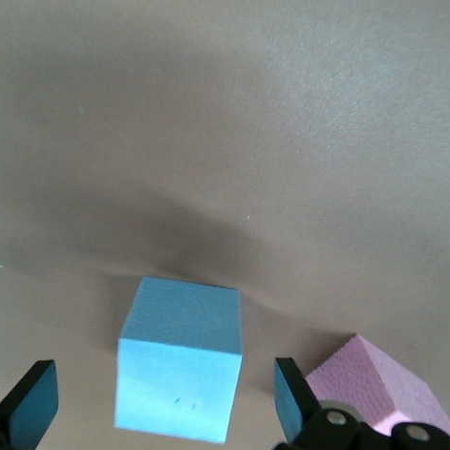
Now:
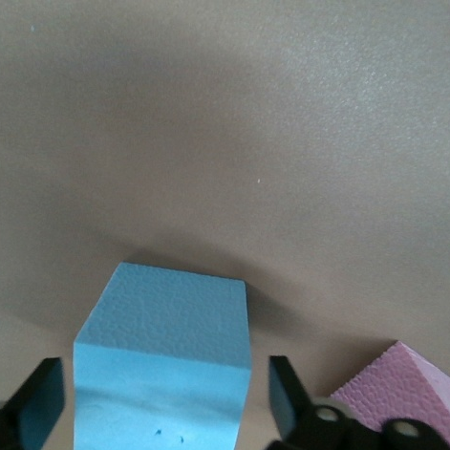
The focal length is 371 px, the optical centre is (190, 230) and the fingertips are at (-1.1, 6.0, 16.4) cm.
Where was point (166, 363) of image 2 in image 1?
[183, 352]
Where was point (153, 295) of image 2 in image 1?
[171, 302]
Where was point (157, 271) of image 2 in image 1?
[172, 283]
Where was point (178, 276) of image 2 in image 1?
[188, 287]
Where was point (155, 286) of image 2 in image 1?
[172, 295]
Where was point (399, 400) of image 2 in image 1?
[353, 378]
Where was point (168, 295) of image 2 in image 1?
[182, 302]
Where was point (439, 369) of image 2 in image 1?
[387, 354]
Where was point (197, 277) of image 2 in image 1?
[202, 287]
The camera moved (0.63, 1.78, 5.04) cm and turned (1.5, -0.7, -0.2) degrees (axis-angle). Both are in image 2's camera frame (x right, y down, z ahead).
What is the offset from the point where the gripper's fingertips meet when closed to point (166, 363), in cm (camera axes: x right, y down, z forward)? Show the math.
Same point in image 1: (183, 352)
Lens distortion: small
Corrected for the turn = (183, 352) rotated by (-1.5, 0.7, 0.2) degrees = (187, 363)
Parallax in x = 187 - 166 = 21 px
Pixels from centre = 187 - 190 = -3 px
Depth = (focal length * move right - pixels from centre * move ahead) / parallax = (371 * 0.63 - (-3) * 5.04) / 21 = (233.73 - (-15.12)) / 21 = 248.85 / 21 = 11.8 cm
Right of the camera = (x - centre x) * depth / focal length = (166 - 190) * 11.8 / 371 = -0.8 cm
Down from the camera = (y - centre y) * depth / focal length = (363 - 230) * 11.8 / 371 = 4.2 cm
Offset = (right, down, depth) - fingertips = (-0.8, 4.2, 11.8) - (-1.1, 6.0, 16.4) = (0.3, -1.8, -4.6) cm
Would the fingertips close on that exact spot? no
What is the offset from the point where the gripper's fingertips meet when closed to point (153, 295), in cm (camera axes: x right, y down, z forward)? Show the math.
Same point in image 1: (171, 302)
Lens distortion: small
Corrected for the turn = (171, 302) rotated by (-1.5, 0.7, 0.2) degrees = (175, 312)
Parallax in x = 175 - 153 = 22 px
Pixels from centre = 175 - 190 = -15 px
Depth = (focal length * move right - pixels from centre * move ahead) / parallax = (371 * 0.63 - (-15) * 5.04) / 22 = (233.73 - (-75.6)) / 22 = 309.33 / 22 = 14.1 cm
Right of the camera = (x - centre x) * depth / focal length = (153 - 190) * 14.1 / 371 = -1.4 cm
Down from the camera = (y - centre y) * depth / focal length = (295 - 230) * 14.1 / 371 = 2.5 cm
Offset = (right, down, depth) - fingertips = (-1.4, 2.5, 14.1) - (-1.1, 6.0, 16.4) = (-0.3, -3.5, -2.3) cm
Would the fingertips close on that exact spot? no
